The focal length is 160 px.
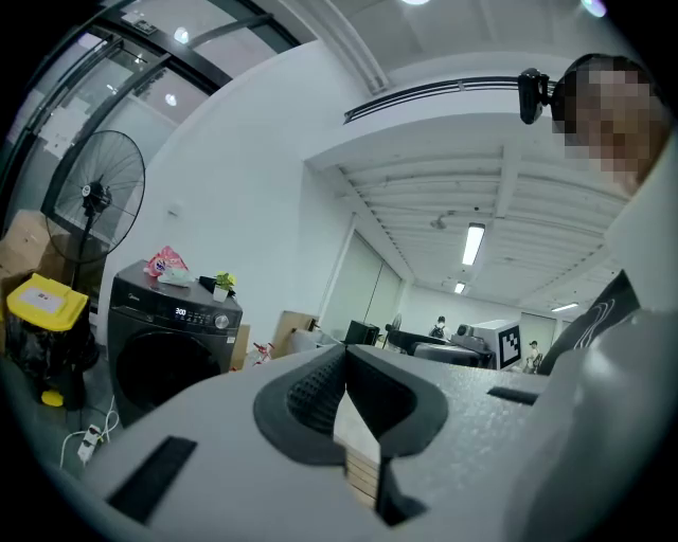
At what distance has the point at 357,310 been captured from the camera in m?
3.41

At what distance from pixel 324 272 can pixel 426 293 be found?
448.8 centimetres

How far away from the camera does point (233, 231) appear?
1.25m

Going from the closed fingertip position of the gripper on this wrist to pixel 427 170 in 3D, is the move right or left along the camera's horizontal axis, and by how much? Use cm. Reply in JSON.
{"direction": "right", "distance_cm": 97.1}

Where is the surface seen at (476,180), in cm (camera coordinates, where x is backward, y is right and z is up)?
(-128.7, 144.6, 95.2)

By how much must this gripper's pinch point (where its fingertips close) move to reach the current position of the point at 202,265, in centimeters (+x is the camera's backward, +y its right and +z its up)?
(-97.4, -116.3, 8.2)

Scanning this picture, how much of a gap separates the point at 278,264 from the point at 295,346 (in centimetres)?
102.5

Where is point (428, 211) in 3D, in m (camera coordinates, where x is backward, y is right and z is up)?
(-2.151, 1.299, 0.864)

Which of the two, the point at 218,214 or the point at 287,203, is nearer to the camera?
the point at 218,214

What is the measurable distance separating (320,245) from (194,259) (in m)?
1.44

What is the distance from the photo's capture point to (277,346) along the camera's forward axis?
1.75 metres

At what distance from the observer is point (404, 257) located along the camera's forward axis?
169.72 inches

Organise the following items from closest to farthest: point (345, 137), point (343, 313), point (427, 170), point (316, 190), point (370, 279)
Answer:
point (345, 137)
point (427, 170)
point (316, 190)
point (343, 313)
point (370, 279)

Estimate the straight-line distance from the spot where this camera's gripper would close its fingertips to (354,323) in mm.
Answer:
2741

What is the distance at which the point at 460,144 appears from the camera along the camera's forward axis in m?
0.92

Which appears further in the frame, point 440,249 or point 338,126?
point 440,249

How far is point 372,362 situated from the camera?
7.7 centimetres

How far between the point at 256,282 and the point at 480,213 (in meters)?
2.84

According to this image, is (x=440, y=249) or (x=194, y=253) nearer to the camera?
(x=194, y=253)

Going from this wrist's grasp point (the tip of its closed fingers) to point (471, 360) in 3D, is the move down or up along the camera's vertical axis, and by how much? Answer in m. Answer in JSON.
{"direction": "down", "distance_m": 0.064}

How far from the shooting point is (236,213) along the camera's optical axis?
1236mm

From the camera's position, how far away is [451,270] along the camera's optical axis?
12.459ft

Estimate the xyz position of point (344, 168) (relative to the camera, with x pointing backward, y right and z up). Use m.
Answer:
(-2.001, 0.041, 1.385)

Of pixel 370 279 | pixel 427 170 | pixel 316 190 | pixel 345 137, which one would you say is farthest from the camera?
pixel 370 279

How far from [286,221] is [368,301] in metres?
2.74

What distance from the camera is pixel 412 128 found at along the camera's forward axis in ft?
3.16

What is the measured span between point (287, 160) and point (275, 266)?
3.842ft
